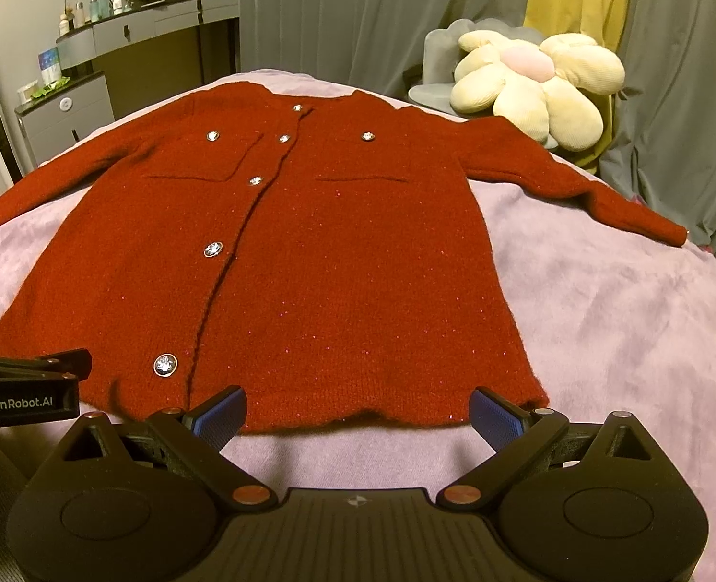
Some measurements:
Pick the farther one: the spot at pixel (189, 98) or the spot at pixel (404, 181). The spot at pixel (189, 98).
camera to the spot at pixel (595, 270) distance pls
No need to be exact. About 33 centimetres from the camera.
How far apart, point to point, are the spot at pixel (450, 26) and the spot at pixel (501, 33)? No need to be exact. Just about 18 centimetres.
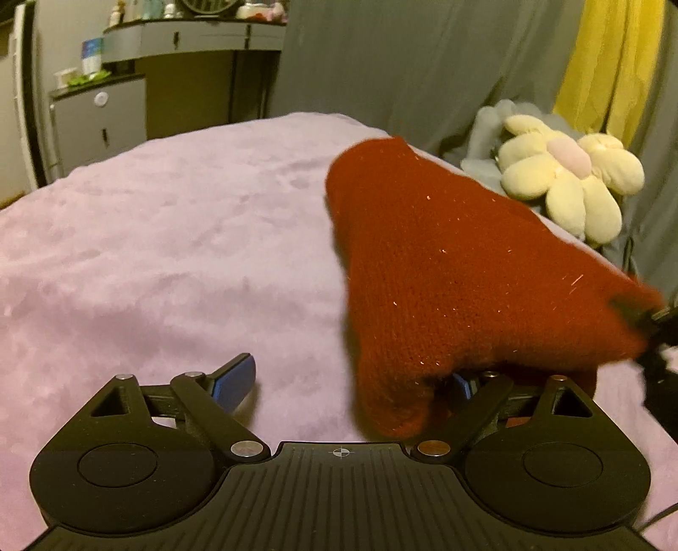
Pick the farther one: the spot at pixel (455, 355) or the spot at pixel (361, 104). The spot at pixel (361, 104).
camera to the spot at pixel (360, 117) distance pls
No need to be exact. About 126 centimetres from the camera.
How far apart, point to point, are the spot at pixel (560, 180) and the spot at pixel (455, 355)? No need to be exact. Just about 84 centimetres.
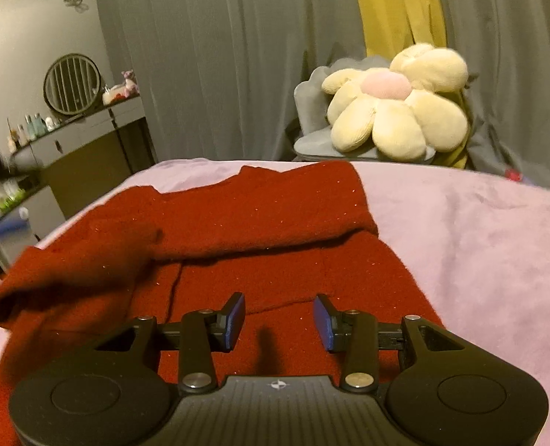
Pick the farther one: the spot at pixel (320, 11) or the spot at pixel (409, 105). The spot at pixel (320, 11).
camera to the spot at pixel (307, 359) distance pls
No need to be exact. About 16 centimetres from the camera.
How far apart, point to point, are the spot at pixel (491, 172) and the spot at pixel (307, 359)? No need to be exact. Just about 99 centimetres.
